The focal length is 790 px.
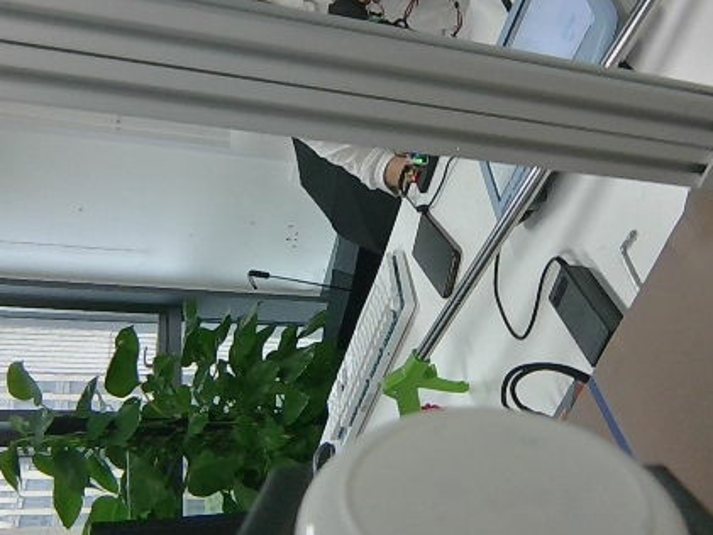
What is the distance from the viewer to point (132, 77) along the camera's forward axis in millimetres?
382

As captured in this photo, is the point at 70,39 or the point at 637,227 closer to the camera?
the point at 70,39

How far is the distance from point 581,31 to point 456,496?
2.389 ft

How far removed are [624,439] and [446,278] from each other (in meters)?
0.53

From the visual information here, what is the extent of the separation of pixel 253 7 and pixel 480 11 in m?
0.75

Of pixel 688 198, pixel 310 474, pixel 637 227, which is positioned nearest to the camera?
pixel 310 474

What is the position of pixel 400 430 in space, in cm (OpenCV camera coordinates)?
(0.8, 2.8, 13.9)

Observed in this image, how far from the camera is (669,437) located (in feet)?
1.80

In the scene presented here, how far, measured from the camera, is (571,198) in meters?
0.82

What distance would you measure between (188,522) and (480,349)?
40.4 cm

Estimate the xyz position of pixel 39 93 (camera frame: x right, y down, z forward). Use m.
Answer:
(-0.151, -0.083, 0.382)

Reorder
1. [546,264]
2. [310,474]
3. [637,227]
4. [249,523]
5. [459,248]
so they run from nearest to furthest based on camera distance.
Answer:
[249,523]
[310,474]
[637,227]
[546,264]
[459,248]

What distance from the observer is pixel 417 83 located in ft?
1.35

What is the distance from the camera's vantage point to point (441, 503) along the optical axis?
0.399ft

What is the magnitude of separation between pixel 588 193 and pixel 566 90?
382 millimetres

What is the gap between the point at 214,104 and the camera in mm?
398

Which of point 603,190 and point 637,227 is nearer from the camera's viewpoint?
point 637,227

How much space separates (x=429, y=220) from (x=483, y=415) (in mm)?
1062

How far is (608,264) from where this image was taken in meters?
0.75

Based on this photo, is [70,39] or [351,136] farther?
[351,136]

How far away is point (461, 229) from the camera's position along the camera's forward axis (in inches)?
42.83

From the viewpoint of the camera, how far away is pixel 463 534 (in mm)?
116

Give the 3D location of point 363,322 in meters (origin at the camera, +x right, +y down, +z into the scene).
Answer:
(0.013, 0.097, 1.411)
